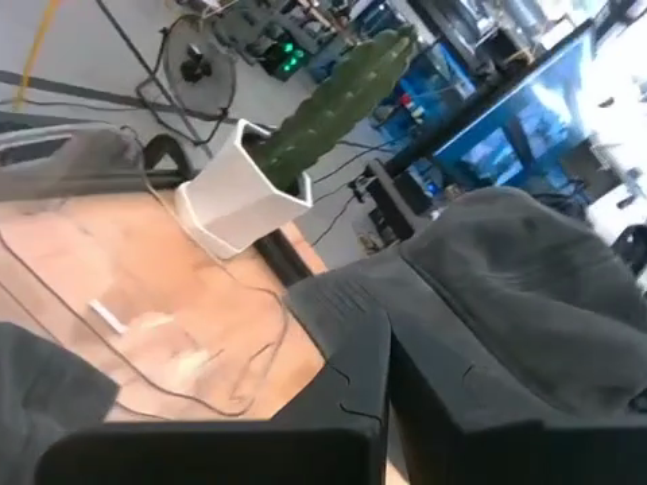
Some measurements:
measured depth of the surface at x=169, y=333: 45.2 cm.
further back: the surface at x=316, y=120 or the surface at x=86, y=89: The surface at x=86, y=89.
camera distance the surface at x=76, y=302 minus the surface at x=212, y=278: -17.3 cm.
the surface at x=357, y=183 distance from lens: 119.9 cm.
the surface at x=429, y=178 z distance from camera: 113.0 cm.
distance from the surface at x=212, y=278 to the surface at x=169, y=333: 12.3 cm.
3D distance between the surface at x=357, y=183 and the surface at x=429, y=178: 19.4 cm.
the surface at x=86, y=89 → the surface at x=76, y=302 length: 206.5 cm.
